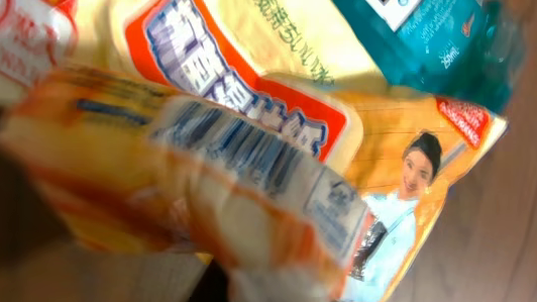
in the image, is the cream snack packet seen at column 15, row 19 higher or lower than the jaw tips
Higher.
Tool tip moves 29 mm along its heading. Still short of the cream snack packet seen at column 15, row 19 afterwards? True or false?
True.
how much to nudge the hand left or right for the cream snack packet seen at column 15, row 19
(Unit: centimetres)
8.6 cm left.
